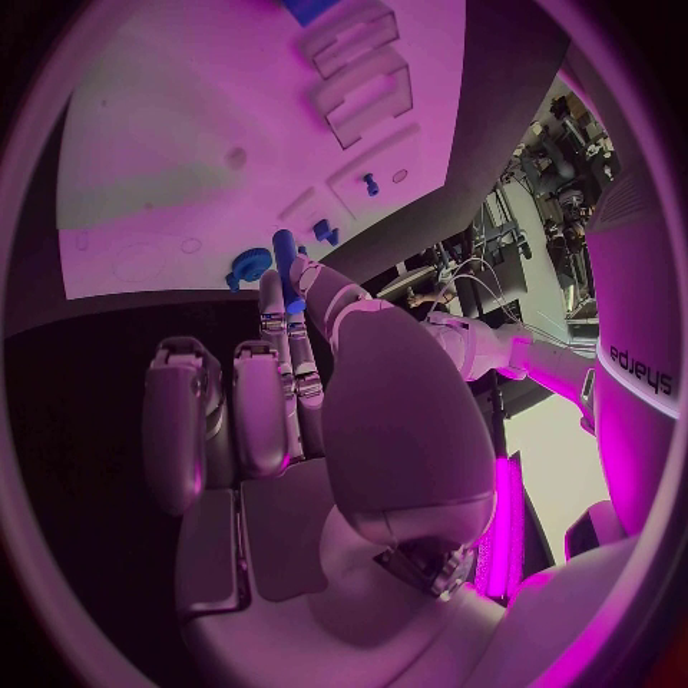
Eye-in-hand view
[request] Is the point at (343,258) further away from the camera than the point at (369,158)? Return a boolean.
[reply] True
[request] From the camera's point of view, which is nearer: the point at (264,245) or the point at (367,250)?
[reply] The point at (264,245) is nearer.
[request] What's the depth of the point at (460,166) in this frame? A rough figure will do.
[reply] I'd estimate 9 inches.
[request] i need the depth for the point at (343,204)
A rough figure will do.
[reply] Around 9 inches.
